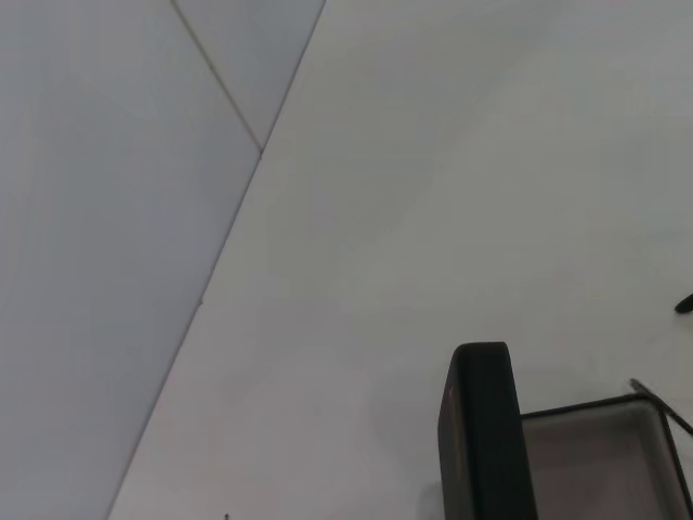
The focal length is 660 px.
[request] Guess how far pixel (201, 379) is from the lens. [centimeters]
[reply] 39.2
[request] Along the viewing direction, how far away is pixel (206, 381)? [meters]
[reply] 0.390
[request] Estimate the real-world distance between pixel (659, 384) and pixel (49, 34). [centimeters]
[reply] 33.5
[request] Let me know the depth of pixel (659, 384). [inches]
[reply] 11.5
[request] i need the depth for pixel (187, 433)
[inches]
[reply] 14.6
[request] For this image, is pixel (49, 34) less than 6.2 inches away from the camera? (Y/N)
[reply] N
